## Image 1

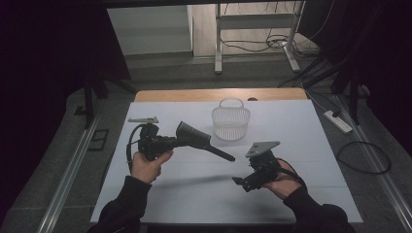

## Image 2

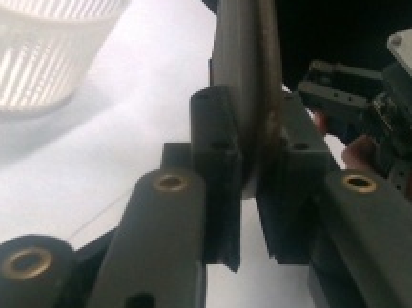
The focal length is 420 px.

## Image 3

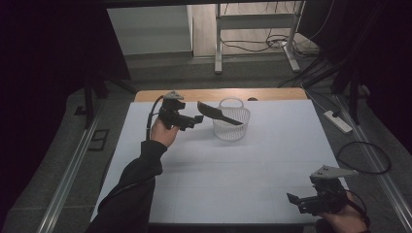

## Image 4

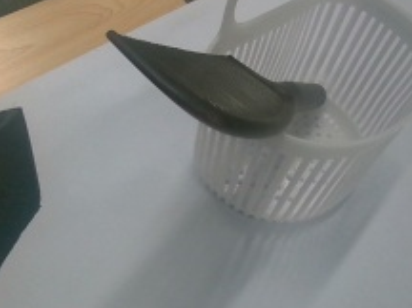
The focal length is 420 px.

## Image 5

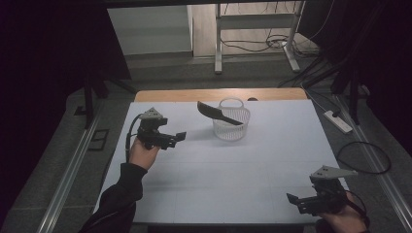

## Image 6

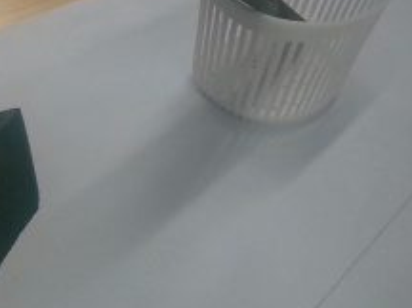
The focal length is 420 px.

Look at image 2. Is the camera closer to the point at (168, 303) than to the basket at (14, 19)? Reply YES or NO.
YES.

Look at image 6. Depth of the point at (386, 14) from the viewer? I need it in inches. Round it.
~16in.

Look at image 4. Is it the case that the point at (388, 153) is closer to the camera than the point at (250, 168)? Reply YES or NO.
NO.

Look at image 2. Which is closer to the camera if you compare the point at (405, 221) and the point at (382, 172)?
The point at (405, 221).

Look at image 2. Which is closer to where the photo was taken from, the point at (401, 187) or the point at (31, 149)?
The point at (401, 187).

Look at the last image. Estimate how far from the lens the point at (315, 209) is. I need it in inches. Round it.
~10in.

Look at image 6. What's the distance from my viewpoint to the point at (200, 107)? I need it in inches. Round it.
~12in.

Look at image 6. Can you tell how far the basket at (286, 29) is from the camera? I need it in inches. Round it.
~9in.

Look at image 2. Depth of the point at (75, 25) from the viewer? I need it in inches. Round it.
~10in.

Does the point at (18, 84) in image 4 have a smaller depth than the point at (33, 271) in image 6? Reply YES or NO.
NO.

